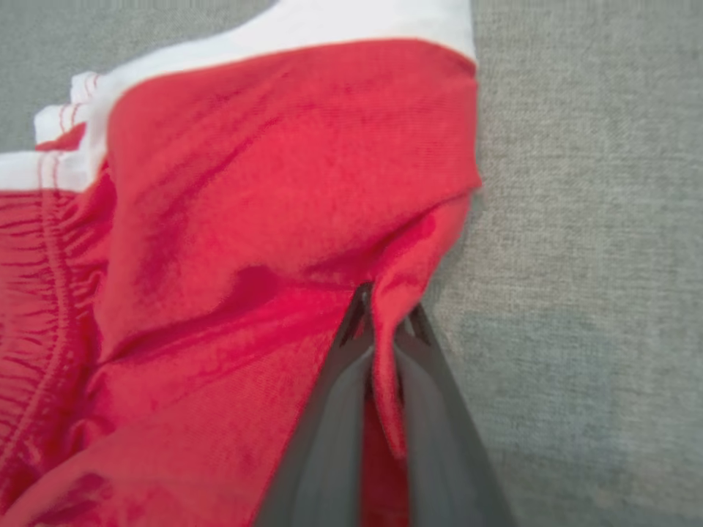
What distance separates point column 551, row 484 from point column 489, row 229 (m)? 0.066
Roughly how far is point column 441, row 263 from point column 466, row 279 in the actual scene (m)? 0.008
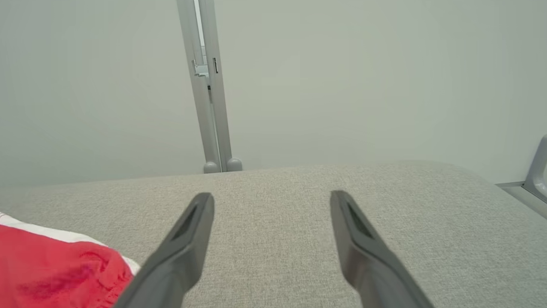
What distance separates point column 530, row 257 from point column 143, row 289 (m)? 0.334
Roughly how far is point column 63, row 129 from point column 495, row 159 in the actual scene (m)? 1.142
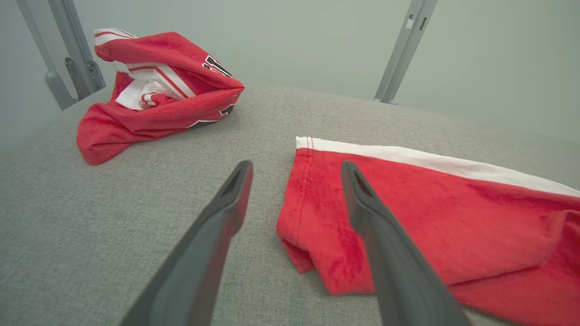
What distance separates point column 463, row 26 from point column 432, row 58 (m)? 0.103
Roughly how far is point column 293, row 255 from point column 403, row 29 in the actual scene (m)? 0.672
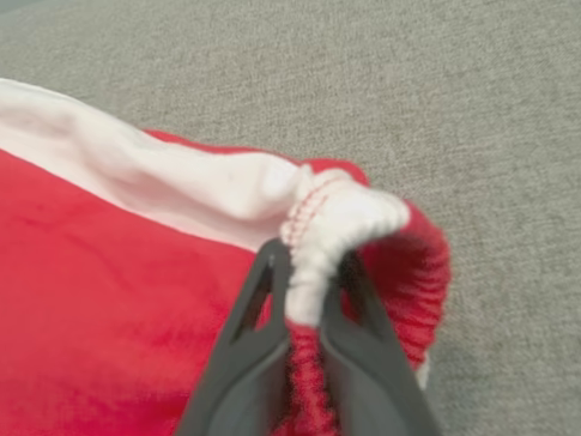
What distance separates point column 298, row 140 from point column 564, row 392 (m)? 0.094
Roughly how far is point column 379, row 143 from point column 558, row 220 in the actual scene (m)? 0.050
